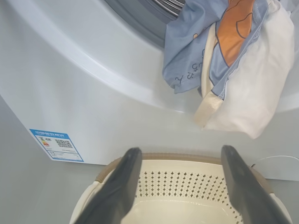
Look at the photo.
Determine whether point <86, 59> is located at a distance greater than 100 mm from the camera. Yes.
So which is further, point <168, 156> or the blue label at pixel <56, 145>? The blue label at pixel <56, 145> is further.
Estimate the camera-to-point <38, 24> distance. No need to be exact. About 237 mm from the camera.
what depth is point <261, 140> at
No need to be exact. Approximately 323 mm.
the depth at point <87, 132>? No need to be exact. I'd estimate 370 mm.
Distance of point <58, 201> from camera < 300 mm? No.
